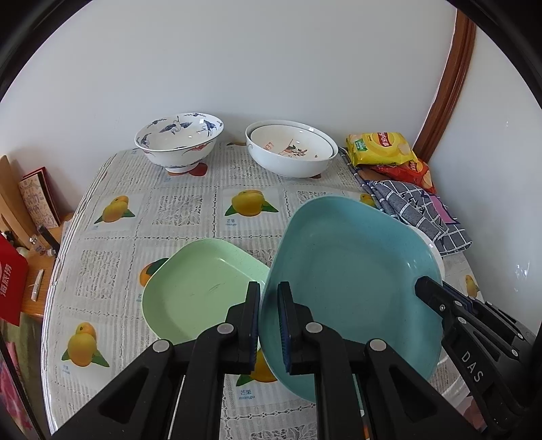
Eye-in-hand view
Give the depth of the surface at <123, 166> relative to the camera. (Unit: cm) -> Approximately 37.8 centimetres.
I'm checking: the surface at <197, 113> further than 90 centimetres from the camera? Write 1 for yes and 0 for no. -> 0
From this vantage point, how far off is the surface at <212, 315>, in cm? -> I'd say 22.5 centimetres.
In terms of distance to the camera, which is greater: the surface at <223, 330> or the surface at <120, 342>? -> The farther one is the surface at <120, 342>.
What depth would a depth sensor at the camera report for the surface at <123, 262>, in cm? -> About 24.8 centimetres.
